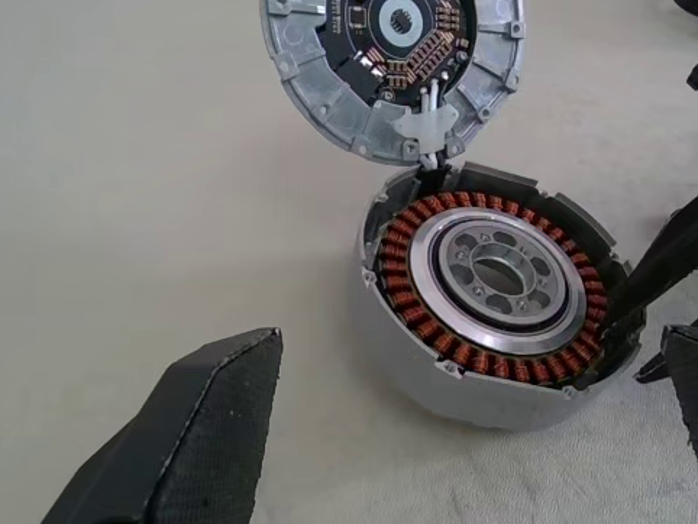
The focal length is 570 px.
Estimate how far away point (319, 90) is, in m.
0.155
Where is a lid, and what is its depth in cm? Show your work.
Pixel: (397, 39)
Opposite edges: (271, 56), (522, 56)
Size in pixels = 522 - 271 = 251 px
True size ~ 7.2 cm
Depth = focal length * true size / size in pixels = 570 * 7.2 / 251 = 16.4 cm
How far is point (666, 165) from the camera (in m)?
0.232
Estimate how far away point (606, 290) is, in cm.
17.7
